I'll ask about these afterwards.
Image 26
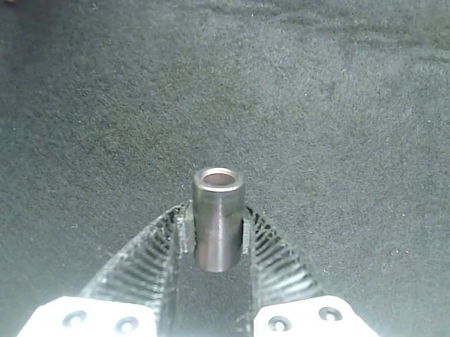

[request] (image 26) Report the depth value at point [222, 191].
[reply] 109 millimeters
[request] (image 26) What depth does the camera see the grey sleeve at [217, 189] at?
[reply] 110 millimeters
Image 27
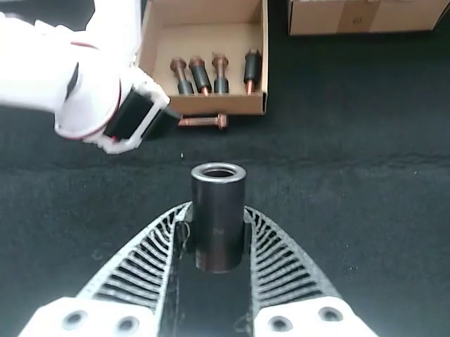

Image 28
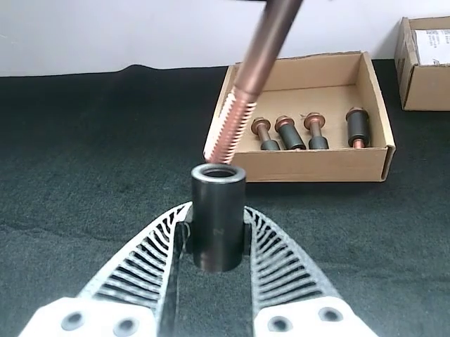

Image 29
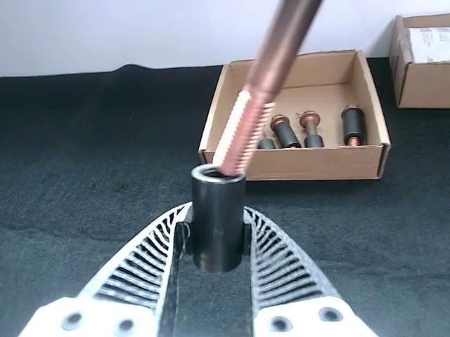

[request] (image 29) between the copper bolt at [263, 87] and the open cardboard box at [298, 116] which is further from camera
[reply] the open cardboard box
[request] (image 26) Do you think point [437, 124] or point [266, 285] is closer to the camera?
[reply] point [266, 285]
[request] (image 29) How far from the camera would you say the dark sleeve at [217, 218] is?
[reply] 114 millimeters
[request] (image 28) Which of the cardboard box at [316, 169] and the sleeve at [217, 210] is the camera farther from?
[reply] the cardboard box
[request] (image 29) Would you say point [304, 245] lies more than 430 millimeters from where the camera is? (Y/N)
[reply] N
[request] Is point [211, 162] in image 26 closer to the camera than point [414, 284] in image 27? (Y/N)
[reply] Y
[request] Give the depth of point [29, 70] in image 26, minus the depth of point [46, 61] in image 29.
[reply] -358 millimeters
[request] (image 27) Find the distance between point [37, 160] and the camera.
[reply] 381 millimeters
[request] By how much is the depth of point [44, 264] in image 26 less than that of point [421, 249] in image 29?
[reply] 50 millimeters
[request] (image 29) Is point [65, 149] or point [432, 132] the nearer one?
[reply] point [432, 132]
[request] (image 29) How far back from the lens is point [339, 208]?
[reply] 259 millimeters
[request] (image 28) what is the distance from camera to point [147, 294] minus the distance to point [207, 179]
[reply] -26 millimeters
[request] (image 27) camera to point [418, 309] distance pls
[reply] 265 millimeters
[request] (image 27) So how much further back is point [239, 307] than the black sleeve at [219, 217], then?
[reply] 172 millimeters
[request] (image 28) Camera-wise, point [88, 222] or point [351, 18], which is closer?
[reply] point [88, 222]
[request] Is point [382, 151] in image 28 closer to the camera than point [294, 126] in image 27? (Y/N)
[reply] Y
